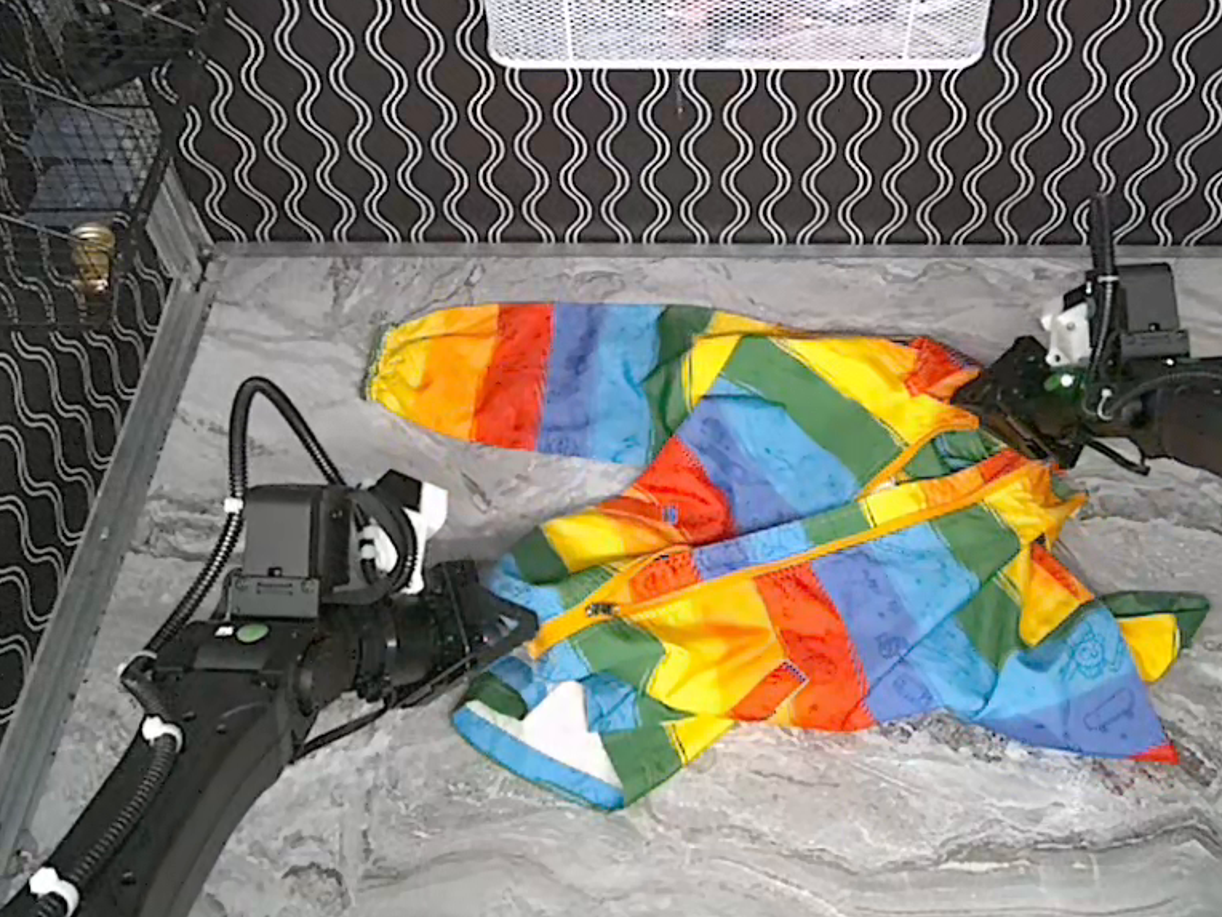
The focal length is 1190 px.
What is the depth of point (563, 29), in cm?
90.6
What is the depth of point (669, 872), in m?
0.844
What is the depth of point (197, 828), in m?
0.517
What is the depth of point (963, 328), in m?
1.163
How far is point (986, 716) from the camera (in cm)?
89.2
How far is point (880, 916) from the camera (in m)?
0.827
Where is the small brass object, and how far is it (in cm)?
(91, 240), 82.3 cm
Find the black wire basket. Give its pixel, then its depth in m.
(11, 181), 0.955 m
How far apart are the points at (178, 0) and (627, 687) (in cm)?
63.3
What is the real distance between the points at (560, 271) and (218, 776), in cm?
73.4
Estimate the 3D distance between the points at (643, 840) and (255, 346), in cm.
60.1
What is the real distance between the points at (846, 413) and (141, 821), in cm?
67.8
